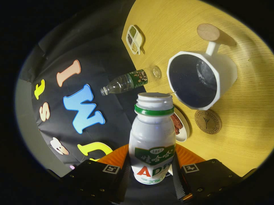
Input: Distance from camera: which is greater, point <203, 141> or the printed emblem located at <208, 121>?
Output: Point <203, 141>.
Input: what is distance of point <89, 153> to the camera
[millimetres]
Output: Approximately 591 mm.
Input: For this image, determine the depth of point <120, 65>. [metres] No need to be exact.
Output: Approximately 0.66 m.
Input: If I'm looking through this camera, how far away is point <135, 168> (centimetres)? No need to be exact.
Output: Approximately 10 cm.
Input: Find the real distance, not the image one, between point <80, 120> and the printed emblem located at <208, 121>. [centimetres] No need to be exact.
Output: Approximately 76 cm.
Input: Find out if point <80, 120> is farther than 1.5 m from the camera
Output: No.
